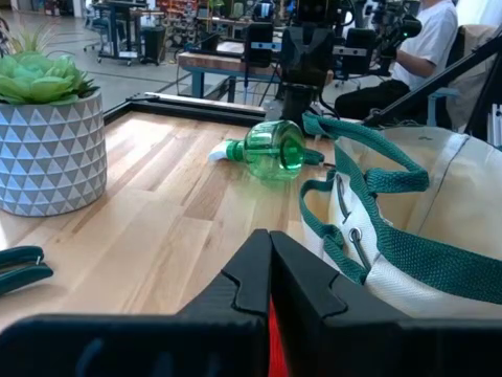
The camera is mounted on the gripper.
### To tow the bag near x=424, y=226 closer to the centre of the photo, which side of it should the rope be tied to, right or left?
Left.

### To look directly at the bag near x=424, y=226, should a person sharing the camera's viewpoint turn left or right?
Right.

